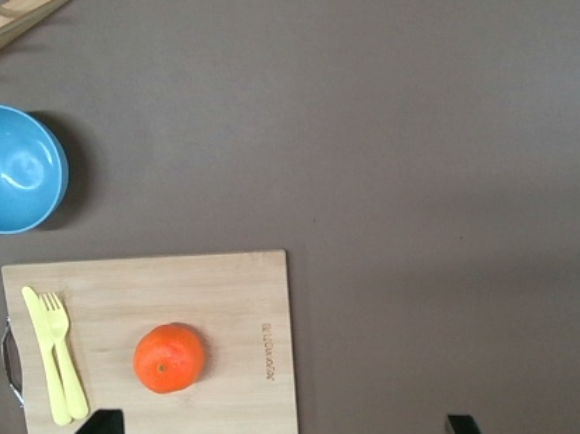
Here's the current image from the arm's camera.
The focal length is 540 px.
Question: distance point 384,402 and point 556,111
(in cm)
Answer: approximately 38.9 centimetres

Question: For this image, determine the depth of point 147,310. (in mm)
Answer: approximately 636 millimetres

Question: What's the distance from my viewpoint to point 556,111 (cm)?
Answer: approximately 58.5 centimetres

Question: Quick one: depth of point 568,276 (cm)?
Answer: approximately 60.5 centimetres

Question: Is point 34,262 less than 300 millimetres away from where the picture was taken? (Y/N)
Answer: N

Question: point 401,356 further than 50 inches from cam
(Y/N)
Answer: N

